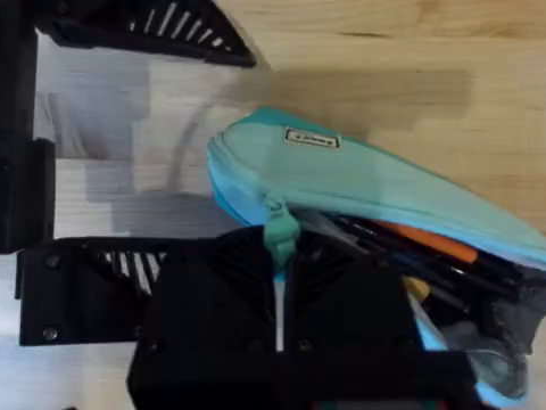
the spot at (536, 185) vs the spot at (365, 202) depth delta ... 3.6 inches
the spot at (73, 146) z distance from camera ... 11.5 inches
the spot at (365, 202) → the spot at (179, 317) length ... 4.1 inches
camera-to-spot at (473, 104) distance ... 11.2 inches
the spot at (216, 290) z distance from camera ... 6.1 inches
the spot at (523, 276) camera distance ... 10.4 inches
